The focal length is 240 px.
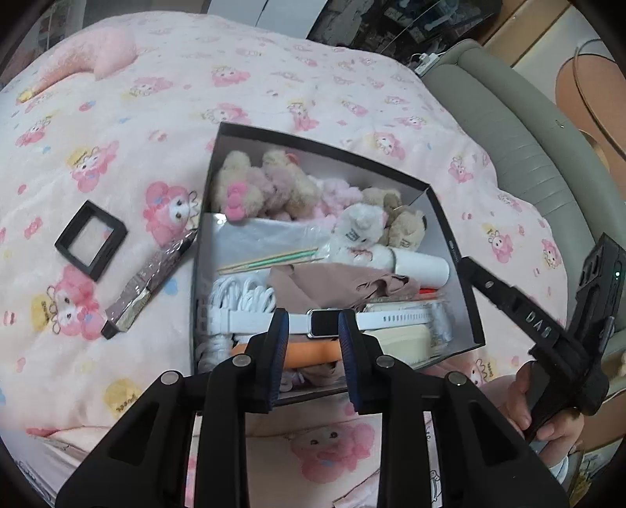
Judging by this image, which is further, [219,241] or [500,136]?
[500,136]

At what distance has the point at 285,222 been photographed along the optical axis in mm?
212

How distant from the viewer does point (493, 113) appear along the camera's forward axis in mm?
658

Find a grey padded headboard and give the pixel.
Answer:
[529,164]

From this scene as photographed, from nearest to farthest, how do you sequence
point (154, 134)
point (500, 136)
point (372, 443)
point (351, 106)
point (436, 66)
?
point (372, 443)
point (154, 134)
point (351, 106)
point (500, 136)
point (436, 66)

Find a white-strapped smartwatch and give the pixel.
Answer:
(324,321)

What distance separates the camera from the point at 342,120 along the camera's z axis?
1.541ft

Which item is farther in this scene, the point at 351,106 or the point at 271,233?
the point at 351,106

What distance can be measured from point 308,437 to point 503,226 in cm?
57.0

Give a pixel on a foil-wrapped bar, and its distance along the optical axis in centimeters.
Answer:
(146, 281), 18.5 centimeters

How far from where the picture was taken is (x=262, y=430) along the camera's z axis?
176mm

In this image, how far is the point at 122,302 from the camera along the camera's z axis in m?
0.167

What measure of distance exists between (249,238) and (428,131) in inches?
20.64

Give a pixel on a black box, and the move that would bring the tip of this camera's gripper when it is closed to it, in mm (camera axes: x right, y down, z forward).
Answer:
(449, 242), offset (187, -52, 156)

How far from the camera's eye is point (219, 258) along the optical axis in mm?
193

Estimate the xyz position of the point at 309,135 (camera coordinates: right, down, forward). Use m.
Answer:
(-0.004, -0.219, 0.402)

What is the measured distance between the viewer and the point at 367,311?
0.214 metres

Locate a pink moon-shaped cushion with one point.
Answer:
(98, 58)

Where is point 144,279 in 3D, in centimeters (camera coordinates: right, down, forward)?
(-15.6, 2.3, 18.5)

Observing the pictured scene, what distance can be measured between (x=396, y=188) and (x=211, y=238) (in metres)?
0.254

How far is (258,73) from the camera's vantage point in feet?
1.422

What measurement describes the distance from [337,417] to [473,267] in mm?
194
